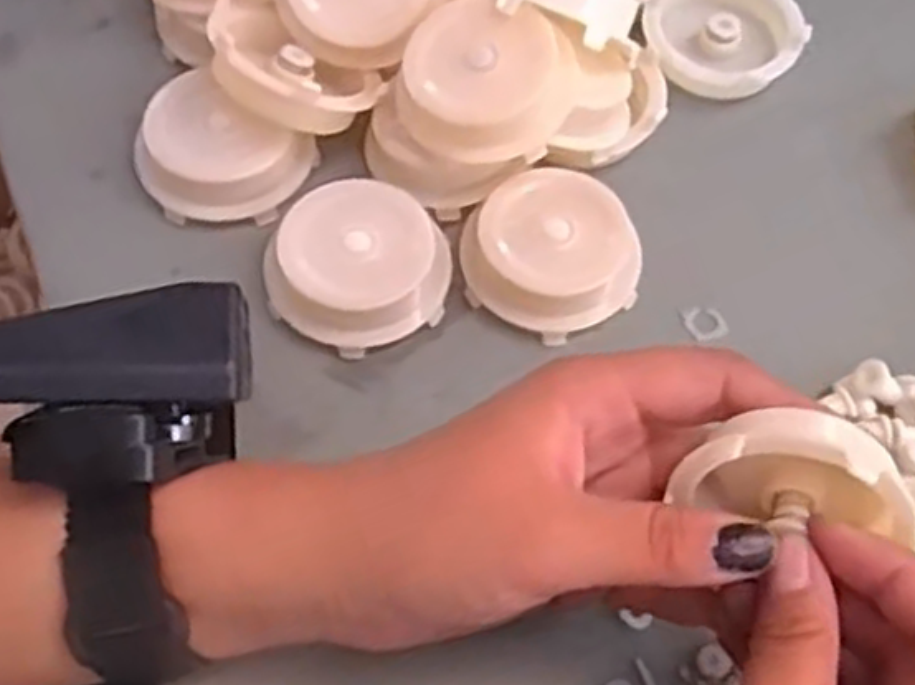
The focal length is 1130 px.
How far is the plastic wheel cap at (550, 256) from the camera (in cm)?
36.4
